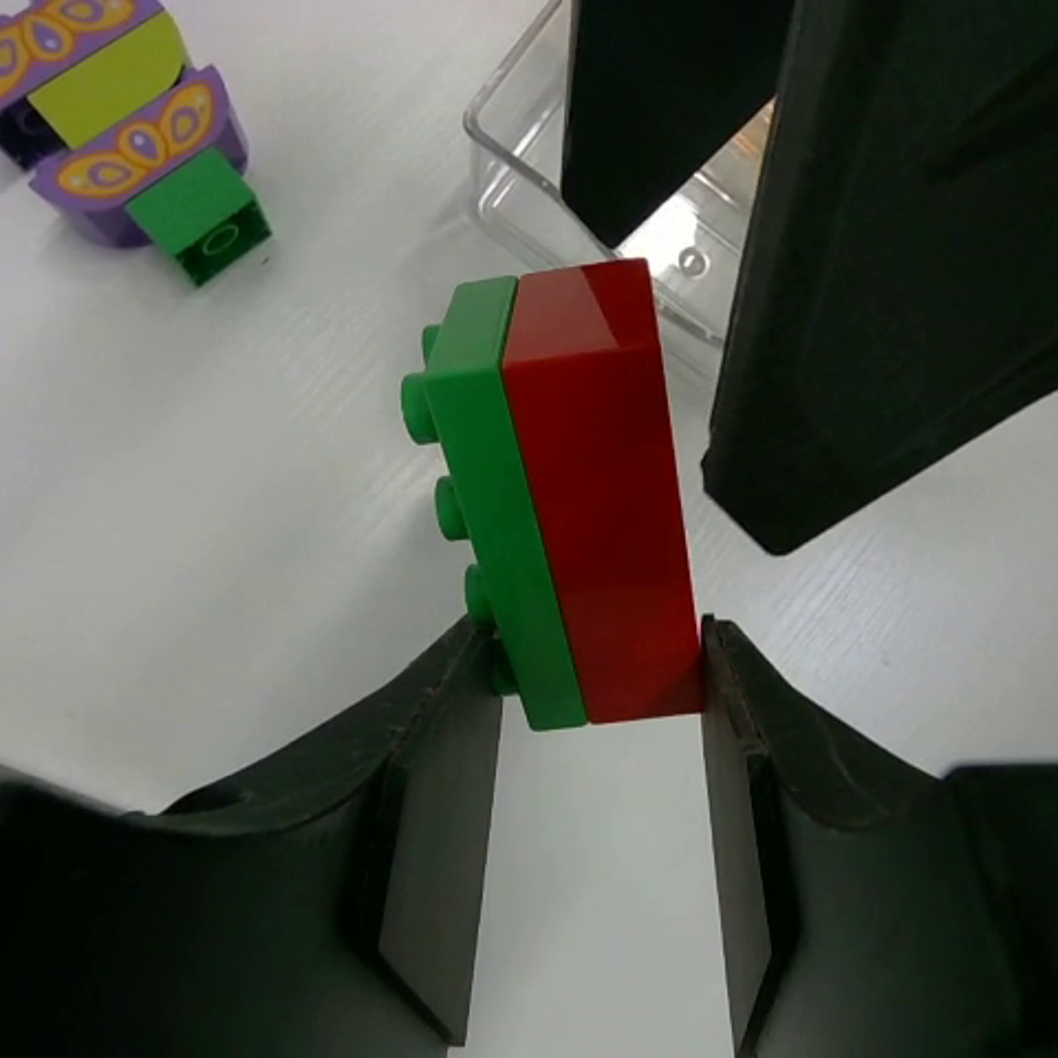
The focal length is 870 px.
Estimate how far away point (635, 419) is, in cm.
10.6
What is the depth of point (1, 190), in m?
0.27
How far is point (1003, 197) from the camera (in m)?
0.06
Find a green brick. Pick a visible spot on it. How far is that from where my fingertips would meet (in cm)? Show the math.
Where the fingertips would meet: pixel (601, 638), depth ≈ 14.9 cm
Green brick: pixel (203, 219), depth ≈ 25.4 cm
Ahead = object depth - fingertip depth = 25.4 - 14.9 = 10.5 cm
Right of the fingertips ≈ -12.3 cm
Down from the fingertips ≈ -11.1 cm
Total distance = sqrt(ahead^2 + right^2 + down^2) = sqrt(10.5^2 + (-12.3)^2 + (-11.1)^2) = 19.6 cm
